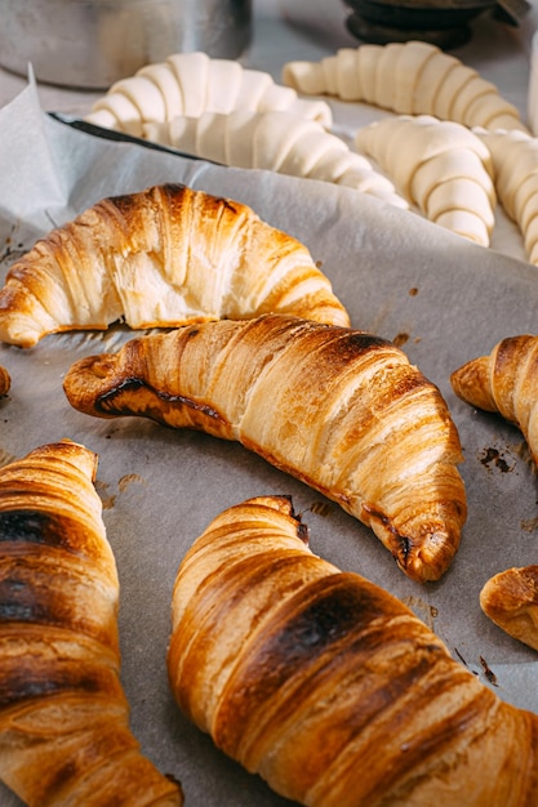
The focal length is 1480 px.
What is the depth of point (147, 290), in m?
0.602
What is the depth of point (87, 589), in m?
0.449
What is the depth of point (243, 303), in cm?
59.7
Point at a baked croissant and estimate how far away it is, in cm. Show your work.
Location: (305, 419)
Opposite edges: (88, 357), (463, 489)
Size in the image = sqrt((463 - 88)^2 + (489 - 357)^2) = 398 px
Physical size: about 14.0 cm
Distance from the camera = focal length * physical size / size in the image = 1480 * 14.0 / 398 = 52.1 cm
